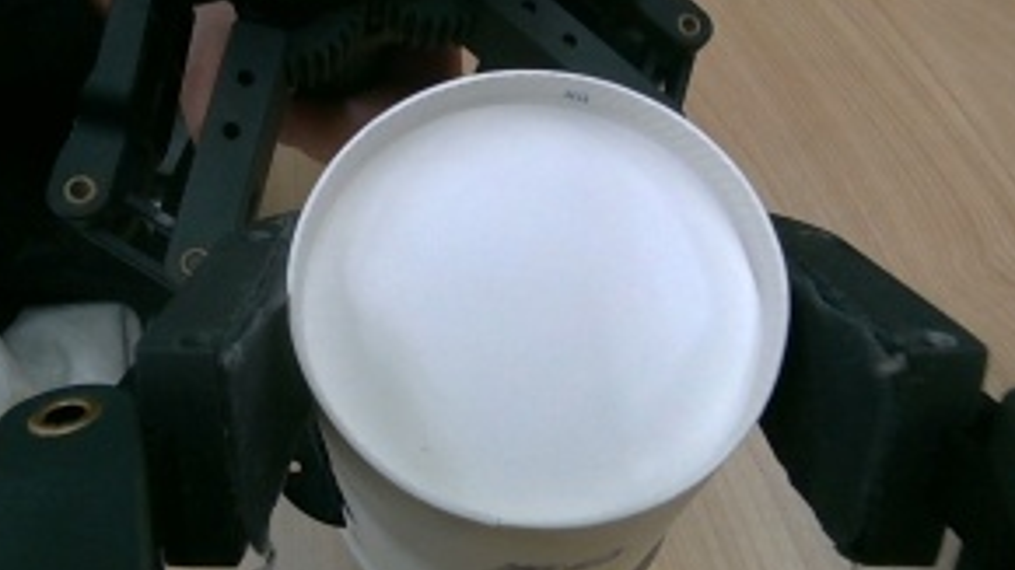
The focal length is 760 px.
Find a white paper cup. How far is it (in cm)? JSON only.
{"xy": [537, 274], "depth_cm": 8.3}
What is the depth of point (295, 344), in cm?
7.7
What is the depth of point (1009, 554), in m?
0.062
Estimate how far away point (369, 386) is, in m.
0.077
